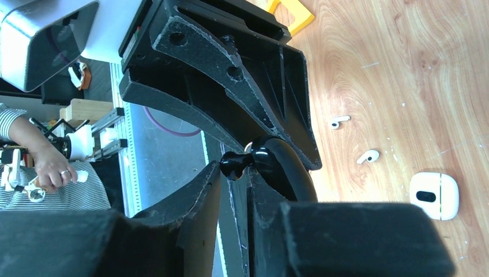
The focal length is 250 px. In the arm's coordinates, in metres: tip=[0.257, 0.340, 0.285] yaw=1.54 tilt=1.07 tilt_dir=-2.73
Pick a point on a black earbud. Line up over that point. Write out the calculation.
Black earbud: pixel (232, 164)
Going straight down, the gripper lands at: (354, 154)
Offset right in the picture ≈ 0.008 m (measured in the arm's xy plane; from this camera angle, the point appears left of the landing spot)
Offset up in the picture ≈ 0.002 m
Picture right, in the arm's axes = (cos(yaw), sin(yaw)) = (cos(1.54), sin(1.54)) = (0.031, 1.000)
Picture up, in the arm's axes = (-sin(yaw), cos(yaw)) = (-1.000, 0.031)
Move = offset right × picture right + offset up × picture up = 0.008 × (0.031, 1.000) + 0.002 × (-1.000, 0.031) = (-0.002, 0.008) m
New position = tip + move = (0.257, 0.340) + (-0.002, 0.008) = (0.255, 0.348) m
Length of the move = √((-0.002)² + 0.008²) = 0.008 m
Lined up before the move (within 0.02 m)? 0.008 < 0.02, so yes
